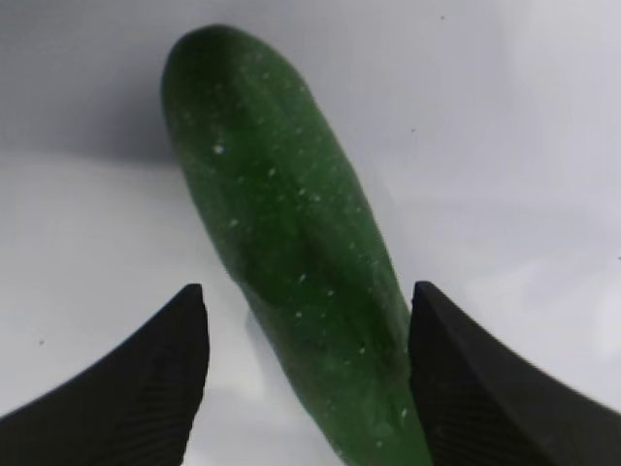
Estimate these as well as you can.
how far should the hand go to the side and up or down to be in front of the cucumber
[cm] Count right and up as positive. [-0.5, 2.7]
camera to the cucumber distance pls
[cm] 11.3
